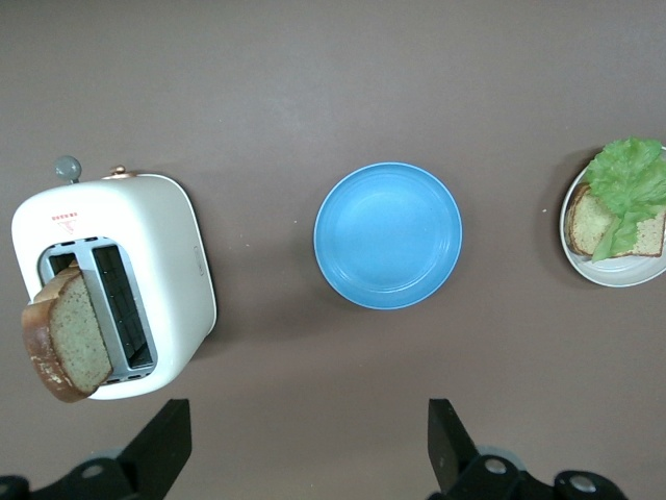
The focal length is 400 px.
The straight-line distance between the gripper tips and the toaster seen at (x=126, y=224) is three hundred millimetres.
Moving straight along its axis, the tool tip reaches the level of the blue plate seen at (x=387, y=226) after three hundred ninety-three millimetres.
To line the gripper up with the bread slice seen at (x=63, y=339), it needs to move two hundred twenty-three millimetres to the left.
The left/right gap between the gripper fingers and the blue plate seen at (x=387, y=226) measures seventy-nine millimetres to the right.
